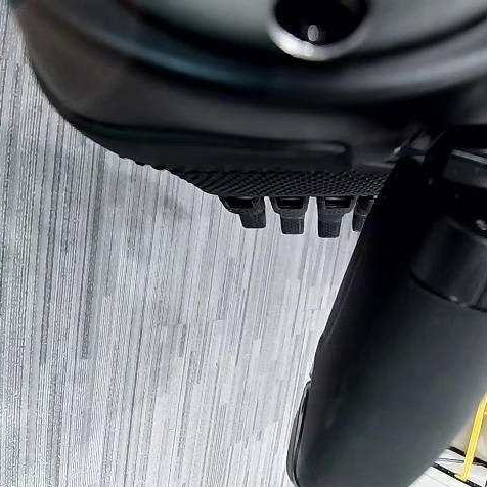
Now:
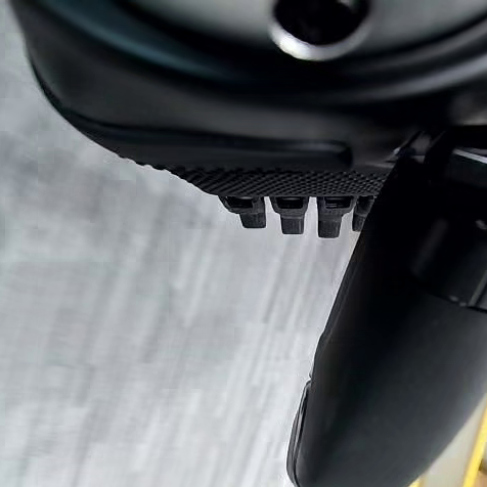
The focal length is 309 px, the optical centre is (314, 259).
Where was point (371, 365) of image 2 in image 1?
on the gripper
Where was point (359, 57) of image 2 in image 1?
on the gripper
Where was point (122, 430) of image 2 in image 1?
[207, 372]
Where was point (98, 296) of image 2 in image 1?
[181, 267]
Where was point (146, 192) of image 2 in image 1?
hidden
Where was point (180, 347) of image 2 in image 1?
[240, 304]
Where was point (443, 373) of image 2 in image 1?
on the gripper
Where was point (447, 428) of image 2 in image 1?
on the gripper
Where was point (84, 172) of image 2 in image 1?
hidden
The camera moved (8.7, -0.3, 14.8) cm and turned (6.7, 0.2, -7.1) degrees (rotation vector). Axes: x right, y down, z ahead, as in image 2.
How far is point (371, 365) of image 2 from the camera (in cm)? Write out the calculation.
Same point in image 1: it moves with the camera, so can't triangulate
Depth ≈ 5.5 cm
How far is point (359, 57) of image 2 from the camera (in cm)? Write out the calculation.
Same point in image 1: it moves with the camera, so can't triangulate
Depth ≈ 4.3 cm
